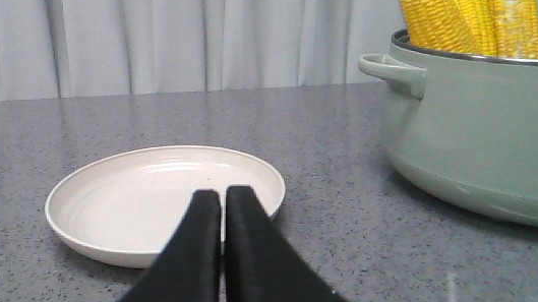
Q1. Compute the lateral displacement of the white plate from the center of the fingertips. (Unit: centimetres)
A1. 8.4cm to the left

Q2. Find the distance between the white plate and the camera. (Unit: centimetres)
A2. 42.9cm

